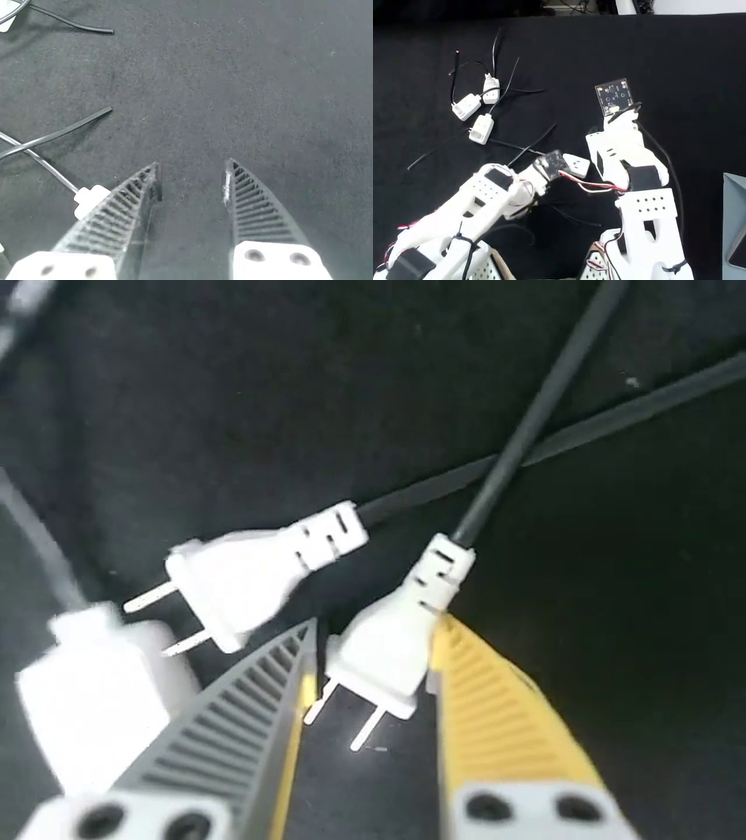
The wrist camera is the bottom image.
Guess how far the white outlet socket at column 100, row 683 is from the lens. Give it in millimetres.
Answer:
111 millimeters.
Estimate the camera's range to pixel column 163, row 327. Give it in millimetres.
Answer:
106 millimeters.
At what distance from the camera does pixel column 525, row 359 appear? Give it in millimetres.
Answer:
102 millimeters.
Guess how far pixel column 470, row 303 is from the lens. Give it in millimetres.
Answer:
100 millimeters.
What's the z-distance of pixel column 729, row 306 from the camera? Give it in millimetres.
Answer:
97 millimeters.
How far into the scene is pixel column 143, row 687, counting from the camera? Give it in millimetres.
Answer:
112 millimeters.
